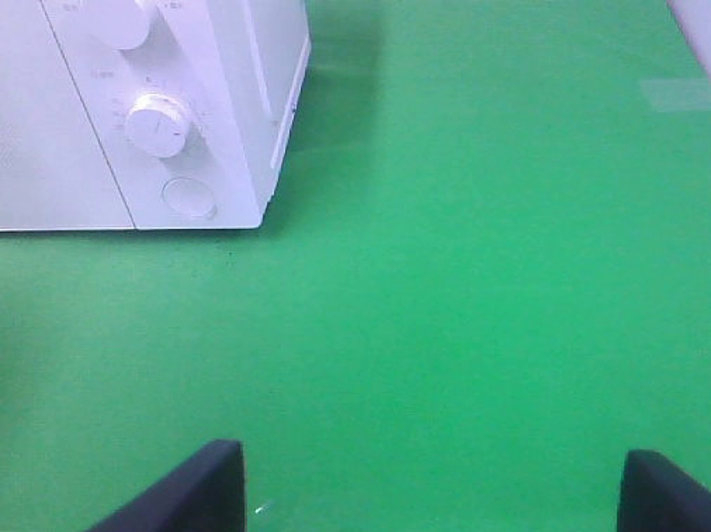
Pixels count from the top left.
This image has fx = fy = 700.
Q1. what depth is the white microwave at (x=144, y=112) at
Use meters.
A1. 0.431m or so.

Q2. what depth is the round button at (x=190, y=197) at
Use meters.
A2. 0.493m or so.

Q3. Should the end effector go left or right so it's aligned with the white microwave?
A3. Left, as far as I can tell.

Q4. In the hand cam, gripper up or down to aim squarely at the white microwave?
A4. That's a move up.

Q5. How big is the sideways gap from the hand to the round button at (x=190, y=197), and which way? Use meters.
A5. I'd say 0.166m left.

